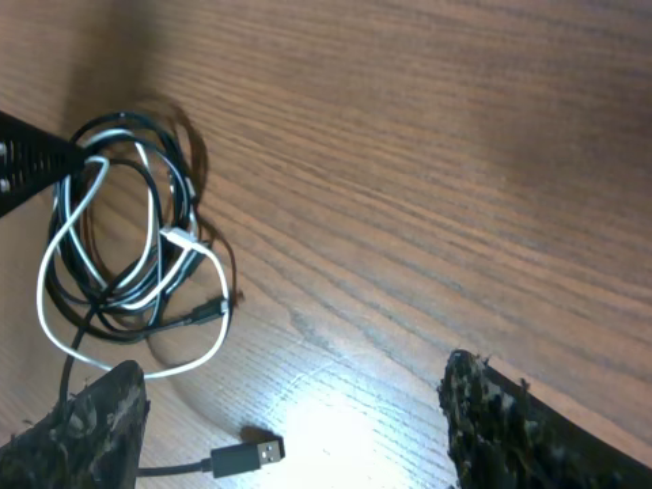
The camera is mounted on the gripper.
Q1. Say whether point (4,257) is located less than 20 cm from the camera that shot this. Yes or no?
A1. No

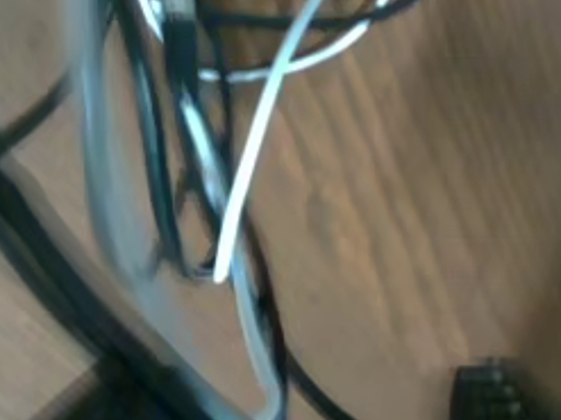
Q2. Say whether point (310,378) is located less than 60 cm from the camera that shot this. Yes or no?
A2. Yes

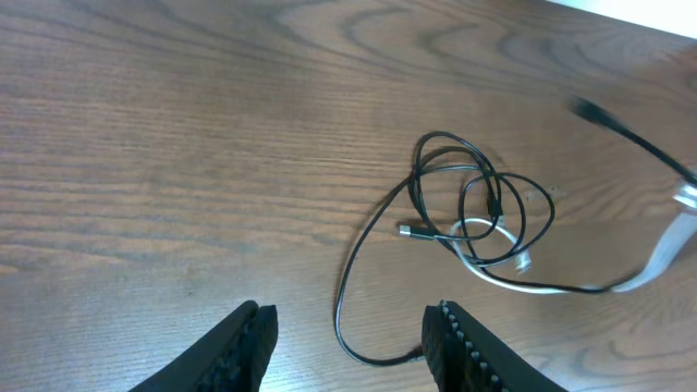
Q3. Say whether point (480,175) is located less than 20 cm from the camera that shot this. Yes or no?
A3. No

